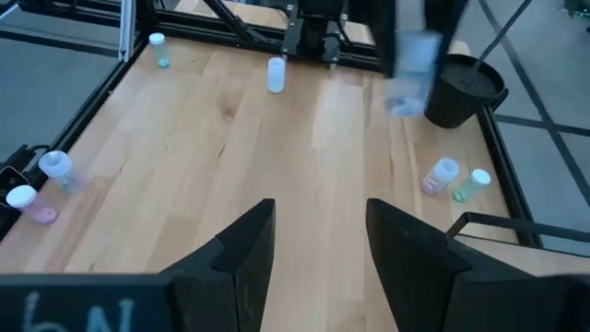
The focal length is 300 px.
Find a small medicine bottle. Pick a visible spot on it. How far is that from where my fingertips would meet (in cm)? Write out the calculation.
Where the fingertips would meet: pixel (323, 214), depth ≈ 10.9 cm
Small medicine bottle: pixel (477, 181), depth ≈ 43.9 cm
Ahead = object depth - fingertip depth = 43.9 - 10.9 = 33.0 cm
Right of the fingertips ≈ 26.2 cm
Down from the fingertips ≈ 0.7 cm
Straight-line distance = sqrt(ahead^2 + right^2 + down^2) = sqrt(33.0^2 + 26.2^2 + 0.7^2) = 42.1 cm
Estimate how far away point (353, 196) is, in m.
0.471
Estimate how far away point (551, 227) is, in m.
0.262
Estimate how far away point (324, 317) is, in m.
0.365
